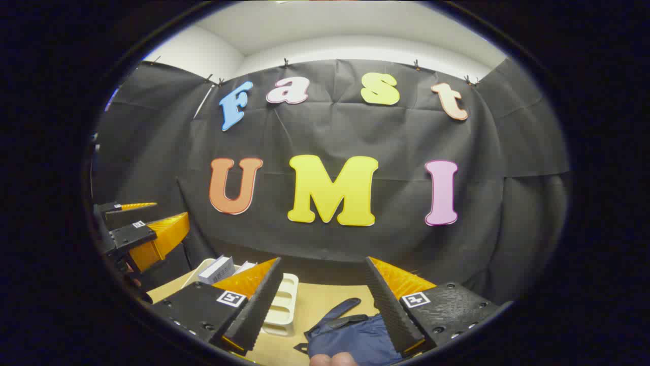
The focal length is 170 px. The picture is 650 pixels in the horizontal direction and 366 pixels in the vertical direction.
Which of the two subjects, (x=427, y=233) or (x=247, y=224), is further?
(x=247, y=224)

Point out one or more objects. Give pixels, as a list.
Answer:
- dark blue schoolbag [350,335]

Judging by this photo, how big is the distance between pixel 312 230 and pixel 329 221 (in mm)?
80

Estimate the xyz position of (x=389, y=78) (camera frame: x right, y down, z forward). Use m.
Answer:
(0.328, -0.651, 0.553)

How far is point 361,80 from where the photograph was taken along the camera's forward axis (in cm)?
58.2

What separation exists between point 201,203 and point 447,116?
4.268 ft

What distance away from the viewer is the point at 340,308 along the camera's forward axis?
19.62 inches

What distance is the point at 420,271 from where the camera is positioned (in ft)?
2.019

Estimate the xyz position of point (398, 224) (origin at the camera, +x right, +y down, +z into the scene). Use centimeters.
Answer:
(30.5, 11.3, 59.6)

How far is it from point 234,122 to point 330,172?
59.3 centimetres

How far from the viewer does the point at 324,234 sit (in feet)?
2.114

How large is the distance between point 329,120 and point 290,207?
43.9 cm

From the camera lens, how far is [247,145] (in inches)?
27.58

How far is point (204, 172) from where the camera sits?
2.353 ft

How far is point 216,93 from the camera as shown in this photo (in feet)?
2.399

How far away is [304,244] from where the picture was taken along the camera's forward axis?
65.4cm
